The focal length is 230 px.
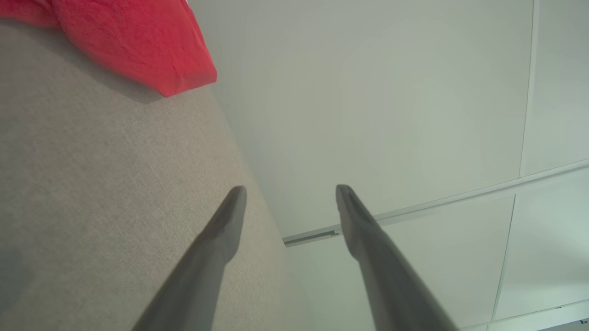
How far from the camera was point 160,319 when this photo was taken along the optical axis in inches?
1.98

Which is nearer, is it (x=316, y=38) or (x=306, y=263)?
(x=316, y=38)

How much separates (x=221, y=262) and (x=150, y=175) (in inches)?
7.05

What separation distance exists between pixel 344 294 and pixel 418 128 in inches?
36.58

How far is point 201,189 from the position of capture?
0.281 metres

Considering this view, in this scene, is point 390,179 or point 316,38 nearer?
point 316,38

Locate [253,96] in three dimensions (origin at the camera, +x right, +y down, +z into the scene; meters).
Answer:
(-0.136, -0.265, 0.742)

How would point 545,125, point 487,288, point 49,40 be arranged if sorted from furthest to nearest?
point 487,288
point 545,125
point 49,40

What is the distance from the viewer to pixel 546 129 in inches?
28.22

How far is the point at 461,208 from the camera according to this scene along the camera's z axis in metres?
0.897

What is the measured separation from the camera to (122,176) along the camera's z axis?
18.3cm

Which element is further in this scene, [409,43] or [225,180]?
[409,43]

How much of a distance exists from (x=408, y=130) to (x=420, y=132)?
4.5 centimetres

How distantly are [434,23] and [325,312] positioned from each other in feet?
4.640

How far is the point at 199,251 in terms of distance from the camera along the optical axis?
0.070m

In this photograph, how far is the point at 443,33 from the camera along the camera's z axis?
632 millimetres

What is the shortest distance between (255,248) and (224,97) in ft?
1.813

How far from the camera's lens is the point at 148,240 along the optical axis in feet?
0.626

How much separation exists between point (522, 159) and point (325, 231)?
766mm

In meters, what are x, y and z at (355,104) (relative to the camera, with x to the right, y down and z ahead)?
(0.199, -0.241, 0.743)

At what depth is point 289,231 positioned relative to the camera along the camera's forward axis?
100.6 centimetres

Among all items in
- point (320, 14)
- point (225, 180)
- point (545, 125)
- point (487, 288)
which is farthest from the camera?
point (487, 288)

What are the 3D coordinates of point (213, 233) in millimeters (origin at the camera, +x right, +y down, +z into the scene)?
(-28, 19, 77)
